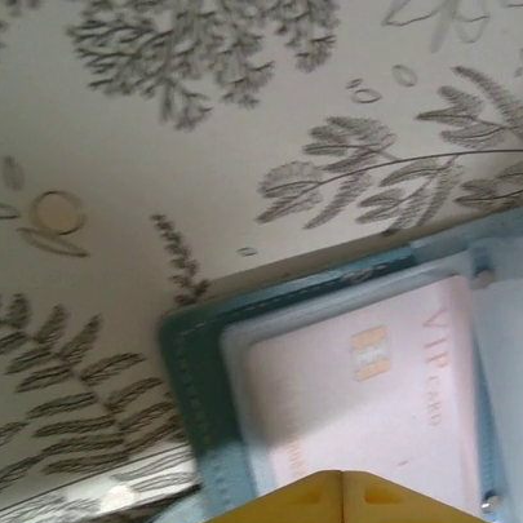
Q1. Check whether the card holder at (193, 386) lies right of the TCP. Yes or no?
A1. no

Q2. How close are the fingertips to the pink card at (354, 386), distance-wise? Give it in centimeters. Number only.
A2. 2.9

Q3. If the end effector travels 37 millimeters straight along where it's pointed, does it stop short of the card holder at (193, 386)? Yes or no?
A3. no

